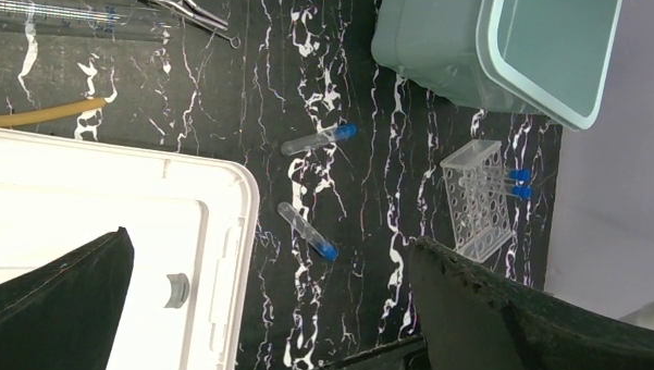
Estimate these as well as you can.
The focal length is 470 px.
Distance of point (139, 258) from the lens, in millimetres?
about 341 mm
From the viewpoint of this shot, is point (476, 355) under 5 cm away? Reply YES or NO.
NO
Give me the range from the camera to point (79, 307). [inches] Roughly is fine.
about 4 in
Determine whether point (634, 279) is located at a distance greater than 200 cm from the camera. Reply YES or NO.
NO
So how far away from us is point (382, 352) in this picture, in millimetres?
about 556 mm
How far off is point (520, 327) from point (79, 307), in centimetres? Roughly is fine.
about 9 cm
